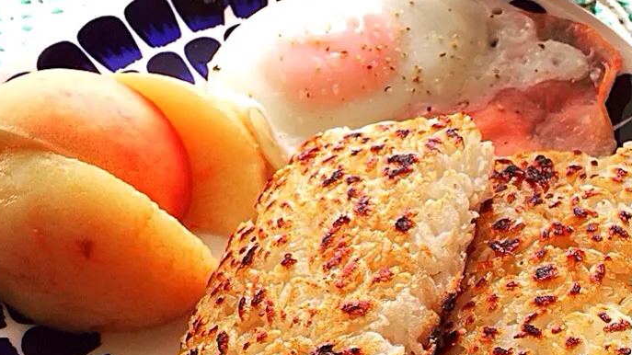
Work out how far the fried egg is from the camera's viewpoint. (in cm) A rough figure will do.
44 cm

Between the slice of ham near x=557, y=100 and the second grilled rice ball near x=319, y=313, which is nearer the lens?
The second grilled rice ball

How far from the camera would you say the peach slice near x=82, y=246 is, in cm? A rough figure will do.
37 cm

